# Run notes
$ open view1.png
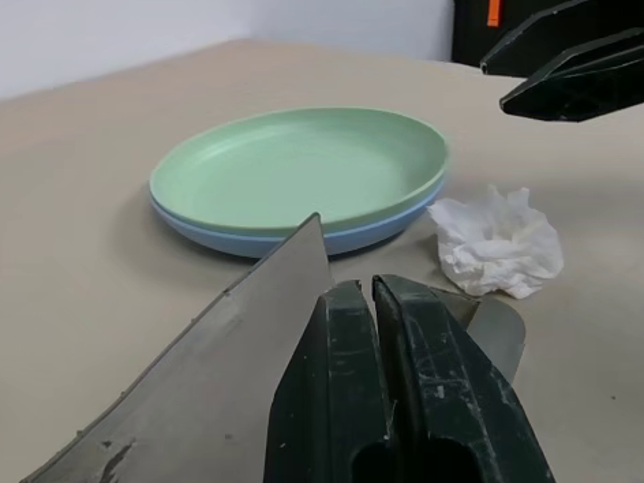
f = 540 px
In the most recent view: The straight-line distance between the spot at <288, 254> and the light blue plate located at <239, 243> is 7.7 cm.
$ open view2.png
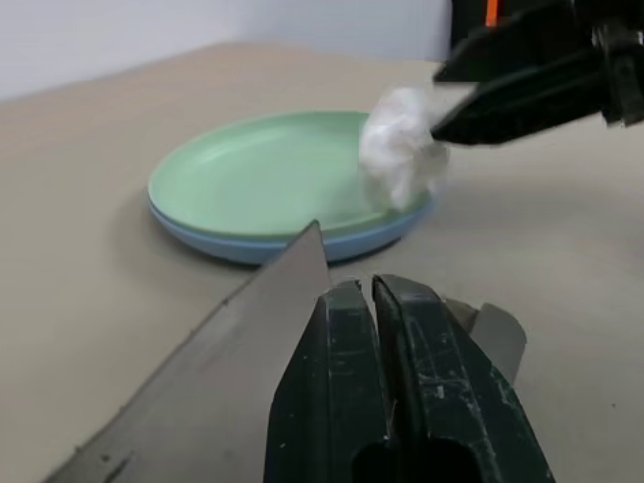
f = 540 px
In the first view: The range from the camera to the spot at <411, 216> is 28.8 cm.
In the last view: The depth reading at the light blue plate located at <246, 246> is 26.1 cm.
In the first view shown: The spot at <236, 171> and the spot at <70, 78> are 38.2 cm apart.
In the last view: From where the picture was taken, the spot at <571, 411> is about 19.8 cm away.
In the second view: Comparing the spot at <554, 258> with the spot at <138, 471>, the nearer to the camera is the spot at <138, 471>.
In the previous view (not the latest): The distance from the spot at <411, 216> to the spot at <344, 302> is 21.0 cm.
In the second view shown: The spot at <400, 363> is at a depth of 7.1 cm.
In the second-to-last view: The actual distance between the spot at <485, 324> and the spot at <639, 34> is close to 11.6 cm.
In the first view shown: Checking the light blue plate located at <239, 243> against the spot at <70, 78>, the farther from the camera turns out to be the spot at <70, 78>.
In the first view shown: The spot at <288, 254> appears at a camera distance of 19.7 cm.
